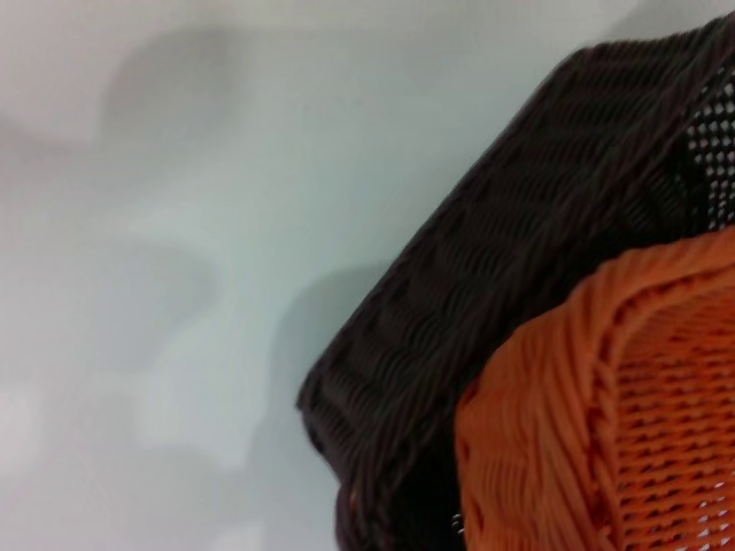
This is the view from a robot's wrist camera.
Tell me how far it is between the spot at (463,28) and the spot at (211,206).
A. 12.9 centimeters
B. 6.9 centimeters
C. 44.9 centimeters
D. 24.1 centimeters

A

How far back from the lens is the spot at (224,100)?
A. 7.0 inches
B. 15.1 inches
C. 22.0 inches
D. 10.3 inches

D

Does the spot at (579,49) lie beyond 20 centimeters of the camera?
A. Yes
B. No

A

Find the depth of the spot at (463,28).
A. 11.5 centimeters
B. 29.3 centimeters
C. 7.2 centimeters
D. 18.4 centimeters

B

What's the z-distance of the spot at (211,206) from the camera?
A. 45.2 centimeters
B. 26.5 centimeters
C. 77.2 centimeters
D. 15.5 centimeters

B

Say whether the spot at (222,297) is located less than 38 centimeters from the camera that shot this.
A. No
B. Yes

B

